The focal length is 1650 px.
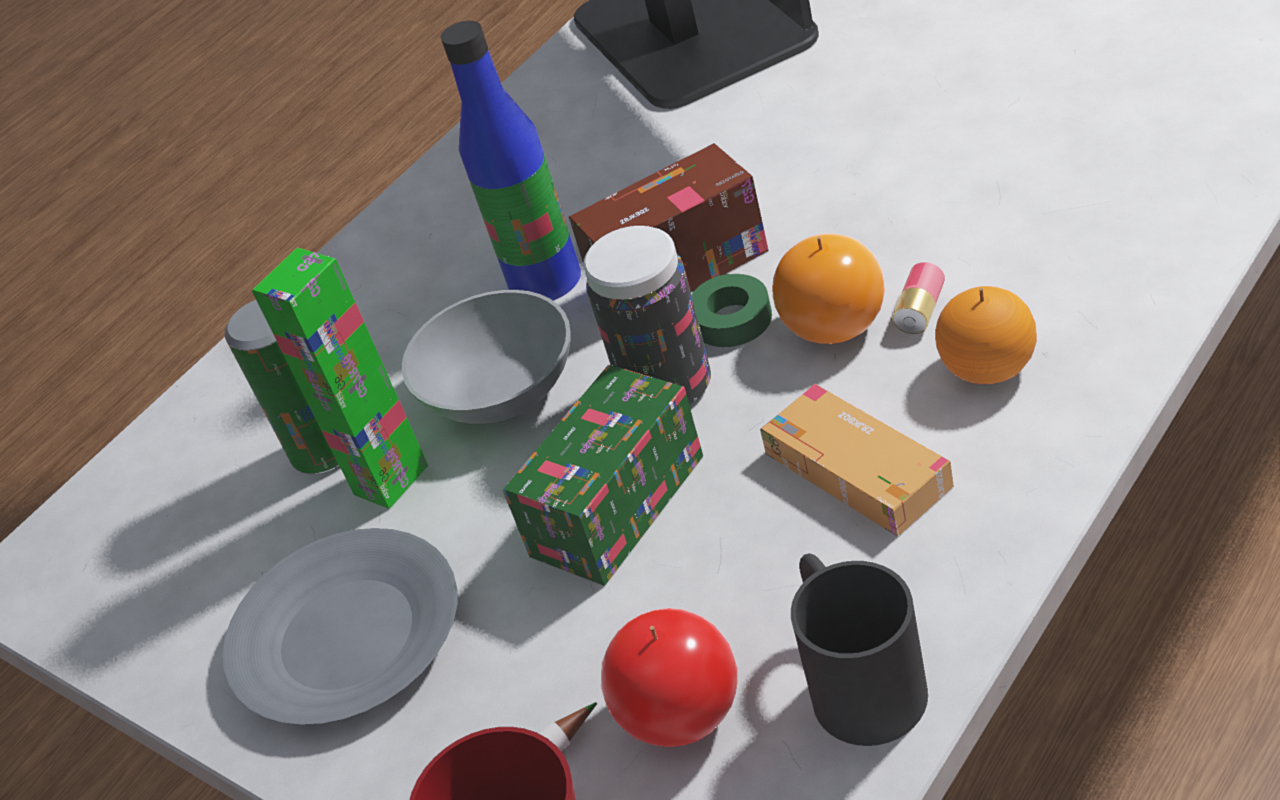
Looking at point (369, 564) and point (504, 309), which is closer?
point (369, 564)

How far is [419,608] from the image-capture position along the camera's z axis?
3.561ft

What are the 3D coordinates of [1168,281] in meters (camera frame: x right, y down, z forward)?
(0.373, -0.084, 1.161)

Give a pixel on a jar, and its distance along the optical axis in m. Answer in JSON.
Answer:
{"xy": [646, 308], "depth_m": 1.102}

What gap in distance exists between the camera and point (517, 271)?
1278mm

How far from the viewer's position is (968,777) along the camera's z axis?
166.5cm

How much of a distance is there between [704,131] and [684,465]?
407 millimetres

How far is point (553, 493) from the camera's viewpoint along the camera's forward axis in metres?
1.047

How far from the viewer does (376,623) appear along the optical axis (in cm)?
108.9

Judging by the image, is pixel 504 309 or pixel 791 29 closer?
pixel 504 309

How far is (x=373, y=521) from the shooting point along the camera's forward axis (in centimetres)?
116.4

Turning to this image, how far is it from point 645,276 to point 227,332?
0.294 meters

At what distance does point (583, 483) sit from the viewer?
1047 millimetres

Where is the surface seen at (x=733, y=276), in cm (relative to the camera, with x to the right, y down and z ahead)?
(7.0, -9.3, 124.0)

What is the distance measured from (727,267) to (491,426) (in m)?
0.223

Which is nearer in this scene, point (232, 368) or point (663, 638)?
point (663, 638)

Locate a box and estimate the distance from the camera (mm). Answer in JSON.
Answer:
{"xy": [341, 375], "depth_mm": 1092}

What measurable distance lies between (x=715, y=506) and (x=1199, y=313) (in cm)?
36.0

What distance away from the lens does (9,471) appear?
2.355 meters
